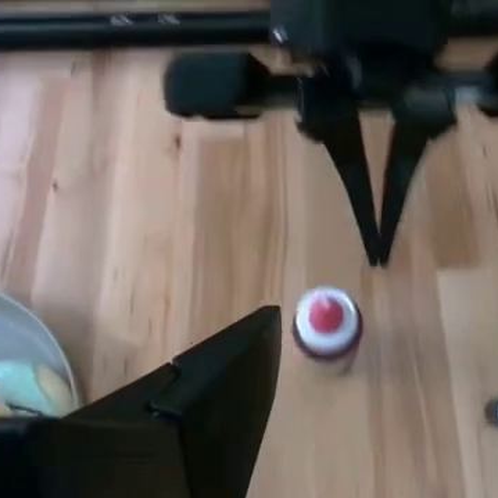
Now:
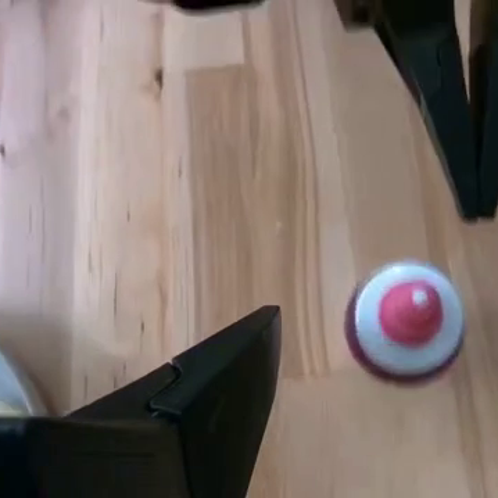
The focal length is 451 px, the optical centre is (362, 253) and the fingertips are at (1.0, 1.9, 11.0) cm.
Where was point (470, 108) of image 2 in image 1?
[376, 204]
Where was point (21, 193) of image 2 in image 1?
[67, 219]
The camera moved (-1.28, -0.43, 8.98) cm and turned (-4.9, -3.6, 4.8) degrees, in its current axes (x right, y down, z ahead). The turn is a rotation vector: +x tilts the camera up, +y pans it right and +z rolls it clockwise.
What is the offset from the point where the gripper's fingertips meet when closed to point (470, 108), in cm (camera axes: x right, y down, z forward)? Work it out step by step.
Match in image 1: (376, 204)
Lens distortion: small
Corrected for the turn = (376, 204) rotated by (4.9, 3.6, -4.8) degrees = (399, 162)
Shift in x = 399 - 470 = -71 px
Pixels from centre = 399 - 362 = 37 px
Depth = (focal length * move right - pixels from centre * move ahead) / shift = (451 * (-1.28) - 37 * 8.98) / (-71) = (-577.28 - 332.26) / (-71) = -909.54 / (-71) = 12.8 cm
Right of the camera = (x - centre x) * depth / focal length = (470 - 362) * 12.8 / 451 = 3.1 cm
Down from the camera = (y - centre y) * depth / focal length = (108 - 253) * 12.8 / 451 = -4.1 cm
From the fingertips = (right, down, depth) - fingertips = (3.1, -4.1, 12.8) - (1.0, 1.9, 11.0) = (2.1, -6.0, 1.8) cm
Is that point where the fingertips would close? no
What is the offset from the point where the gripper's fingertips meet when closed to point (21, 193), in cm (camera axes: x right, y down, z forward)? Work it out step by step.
Match in image 1: (67, 219)
Lens distortion: small
Corrected for the turn = (67, 219) rotated by (4.9, 3.6, -4.8) degrees = (101, 205)
Shift in x = 101 - 21 = 80 px
Pixels from centre = 101 - 362 = -261 px
Depth = (focal length * move right - pixels from centre * move ahead) / shift = (451 * (-1.28) - (-261) * 8.98) / 80 = (-577.28 - (-2343.78)) / 80 = 1766.5 / 80 = 22.1 cm
Right of the camera: about -17.0 cm
Down from the camera: about -3.0 cm
From the fingertips = (right, down, depth) - fingertips = (-17.0, -3.0, 22.1) - (1.0, 1.9, 11.0) = (-18.0, -4.9, 11.1) cm
Is that point where the fingertips would close? no
